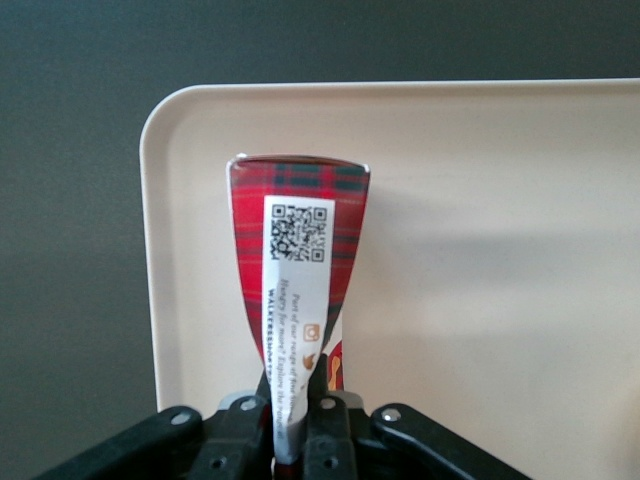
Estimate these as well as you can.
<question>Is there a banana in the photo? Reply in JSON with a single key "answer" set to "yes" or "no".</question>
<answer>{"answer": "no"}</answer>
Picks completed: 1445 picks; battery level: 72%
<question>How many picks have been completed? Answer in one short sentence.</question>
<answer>1445 picks have been completed.</answer>
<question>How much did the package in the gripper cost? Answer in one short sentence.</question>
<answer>I can't tell its price from the photo.</answer>
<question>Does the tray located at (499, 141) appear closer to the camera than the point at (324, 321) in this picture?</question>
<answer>No</answer>
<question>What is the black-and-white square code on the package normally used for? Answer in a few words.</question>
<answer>Scanning to open a link</answer>
